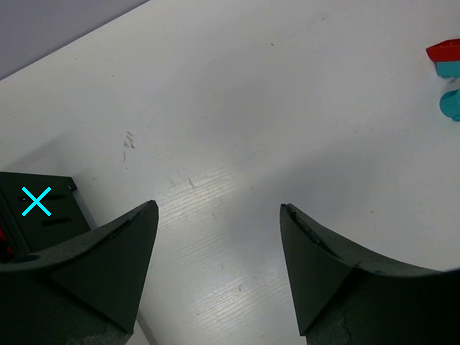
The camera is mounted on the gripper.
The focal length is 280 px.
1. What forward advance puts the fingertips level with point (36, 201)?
That'd be 8.6 cm.
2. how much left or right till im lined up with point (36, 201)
20.5 cm left, more or less.
